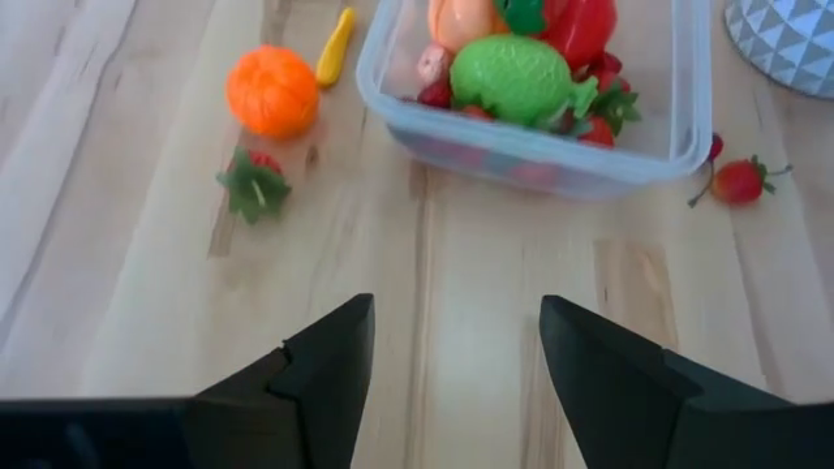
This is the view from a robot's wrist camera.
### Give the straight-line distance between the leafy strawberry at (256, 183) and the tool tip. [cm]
15.7cm in a straight line.

